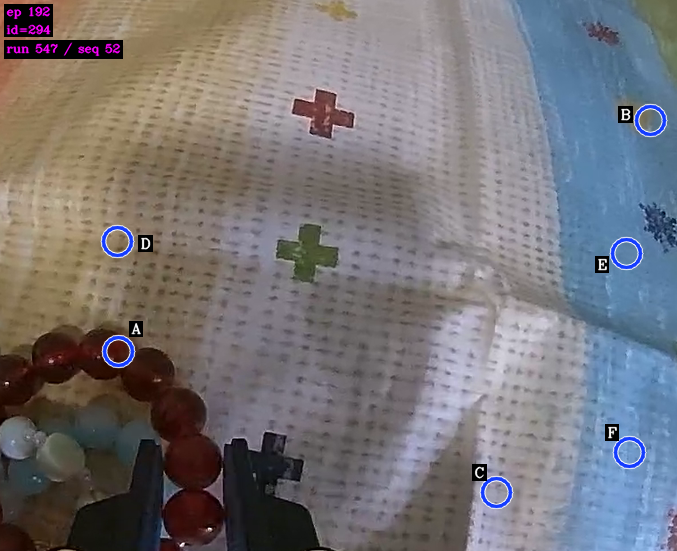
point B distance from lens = 227 mm
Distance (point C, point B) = 196 mm
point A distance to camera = 125 mm
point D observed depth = 144 mm
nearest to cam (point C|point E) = Point C
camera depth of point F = 143 mm
